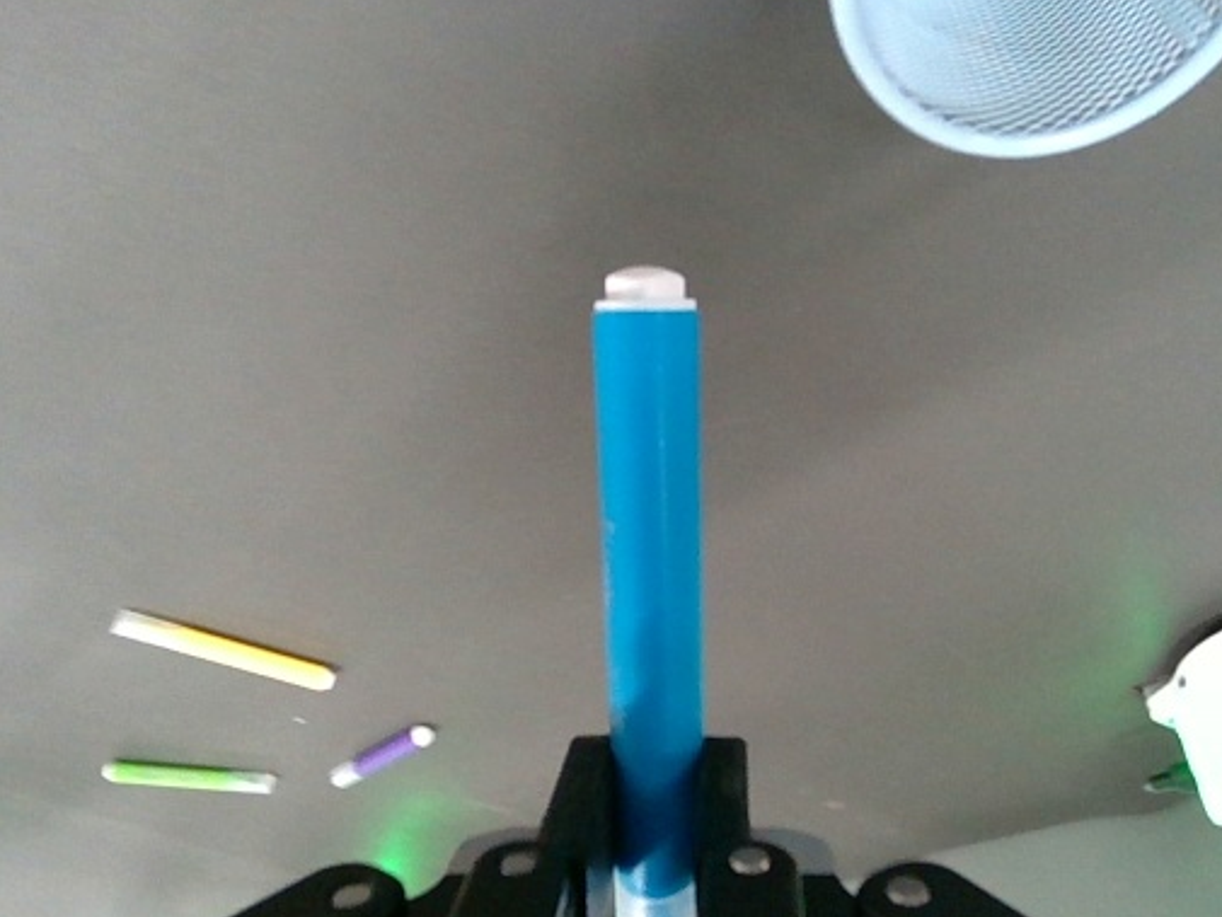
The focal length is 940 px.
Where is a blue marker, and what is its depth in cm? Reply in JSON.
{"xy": [647, 315], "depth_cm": 12.6}
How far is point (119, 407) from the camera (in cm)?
43.2
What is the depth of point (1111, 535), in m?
0.486
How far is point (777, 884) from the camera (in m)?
0.114
